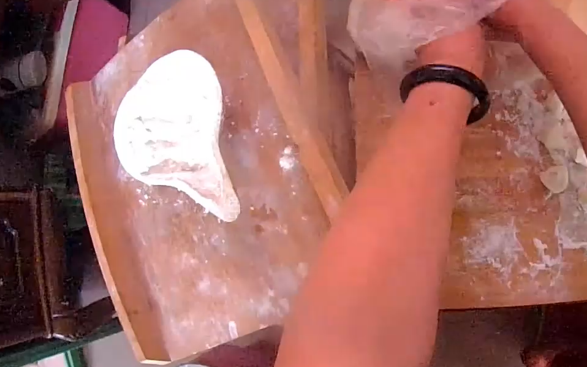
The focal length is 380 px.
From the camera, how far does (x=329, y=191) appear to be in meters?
0.301

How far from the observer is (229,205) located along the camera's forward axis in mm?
338

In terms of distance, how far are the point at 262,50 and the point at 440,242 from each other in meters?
0.231

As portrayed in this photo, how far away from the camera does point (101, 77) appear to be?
47.1cm

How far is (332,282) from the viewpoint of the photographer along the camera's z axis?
0.638ft

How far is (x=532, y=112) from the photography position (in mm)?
347

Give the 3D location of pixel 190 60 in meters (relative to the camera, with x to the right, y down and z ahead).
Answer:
(-0.099, -0.112, 0.332)

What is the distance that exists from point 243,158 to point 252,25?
0.130 metres

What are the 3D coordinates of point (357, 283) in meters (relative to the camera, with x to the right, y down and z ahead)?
(0.033, 0.053, 0.193)

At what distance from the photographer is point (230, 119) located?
1.262 ft

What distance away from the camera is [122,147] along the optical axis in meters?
0.354

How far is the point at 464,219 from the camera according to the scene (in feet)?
1.235

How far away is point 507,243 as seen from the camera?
353mm

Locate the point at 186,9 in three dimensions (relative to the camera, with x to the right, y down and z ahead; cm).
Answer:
(-14.3, -21.3, 42.7)
